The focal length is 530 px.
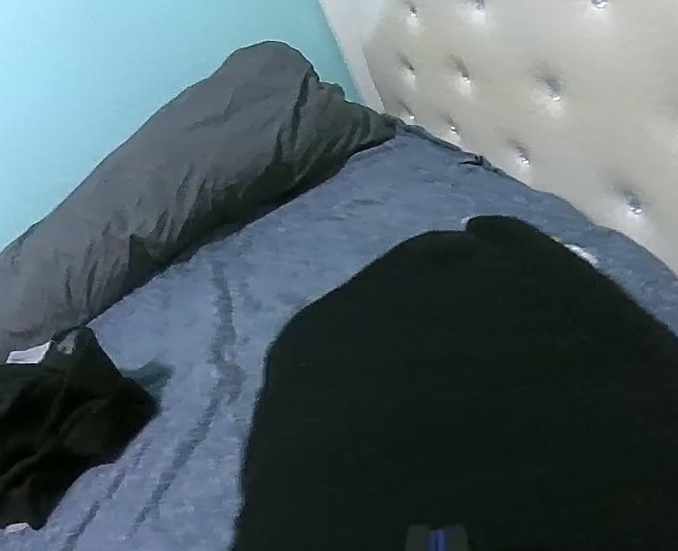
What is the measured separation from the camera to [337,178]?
2.980ft

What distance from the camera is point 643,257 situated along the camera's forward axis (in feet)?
1.396

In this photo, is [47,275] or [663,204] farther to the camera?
[47,275]

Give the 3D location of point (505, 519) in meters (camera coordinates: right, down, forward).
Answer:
(0.051, 0.075, 0.142)

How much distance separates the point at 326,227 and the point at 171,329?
0.913ft

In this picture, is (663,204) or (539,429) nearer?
(539,429)

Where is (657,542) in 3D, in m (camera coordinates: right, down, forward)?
(0.089, 0.072, 0.112)

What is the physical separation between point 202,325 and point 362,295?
46.6 centimetres

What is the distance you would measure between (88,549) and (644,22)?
0.686 meters

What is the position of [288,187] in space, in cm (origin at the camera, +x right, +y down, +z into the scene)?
(-9.3, -16.0, 93.1)

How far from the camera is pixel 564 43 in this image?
1.324 feet

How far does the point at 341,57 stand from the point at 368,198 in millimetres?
594

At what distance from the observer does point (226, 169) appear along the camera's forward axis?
892 millimetres

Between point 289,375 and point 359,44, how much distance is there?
988 millimetres

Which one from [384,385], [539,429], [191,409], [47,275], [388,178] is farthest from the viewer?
[47,275]

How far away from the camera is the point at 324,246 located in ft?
2.434

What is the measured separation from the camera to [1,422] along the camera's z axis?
535 millimetres

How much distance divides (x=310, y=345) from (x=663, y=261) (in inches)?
12.76

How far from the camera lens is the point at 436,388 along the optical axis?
8.33 inches

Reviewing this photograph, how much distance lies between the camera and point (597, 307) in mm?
205

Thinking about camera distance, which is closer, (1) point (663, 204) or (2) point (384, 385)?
(2) point (384, 385)

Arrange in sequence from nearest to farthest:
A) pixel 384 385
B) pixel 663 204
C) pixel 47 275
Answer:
pixel 384 385, pixel 663 204, pixel 47 275

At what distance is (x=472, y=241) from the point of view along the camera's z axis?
0.985 feet
